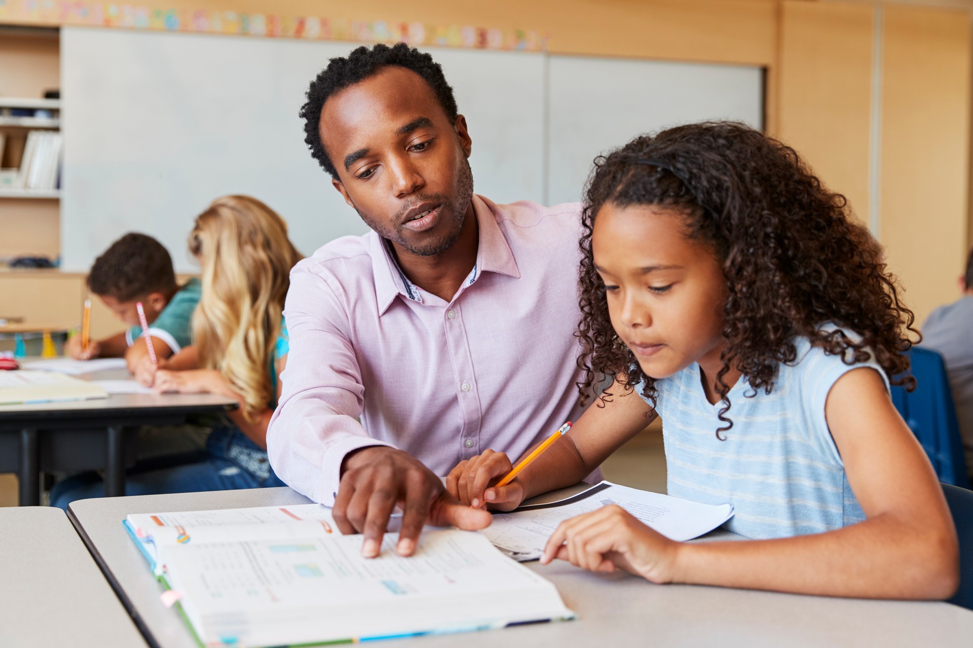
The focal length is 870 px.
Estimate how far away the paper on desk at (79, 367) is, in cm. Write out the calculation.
Edge pixels: (20, 366), (125, 367)
Actual size ≈ 34.2 cm
Size in pixels = √((125 − 20)² + (367 − 366)²) = 105 px
Distance from the camera = focal length × actual size ÷ size in pixels = 870 × 34.2 ÷ 105 = 283.4 cm
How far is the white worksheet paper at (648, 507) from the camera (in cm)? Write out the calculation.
Edge pixels: (484, 536), (731, 506)
Actual size ≈ 29.0 cm
Size in pixels = √((731 − 484)² + (536 − 506)²) = 249 px
Distance from the camera = focal length × actual size ÷ size in pixels = 870 × 29.0 ÷ 249 = 101.3 cm
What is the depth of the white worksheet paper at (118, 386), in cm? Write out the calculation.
Edge pixels: (93, 381), (152, 391)
Actual size ≈ 16.3 cm
Size in pixels = √((152 − 93)² + (391 − 381)²) = 60 px
Distance from the camera = focal length × actual size ÷ size in pixels = 870 × 16.3 ÷ 60 = 236.3 cm
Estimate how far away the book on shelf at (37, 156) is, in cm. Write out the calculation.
Edge pixels: (44, 130), (36, 190)
Actual size ≈ 29.7 cm
Size in pixels = √((44 − 36)² + (190 − 130)²) = 61 px
Distance from the camera = focal length × actual size ÷ size in pixels = 870 × 29.7 ÷ 61 = 423.6 cm
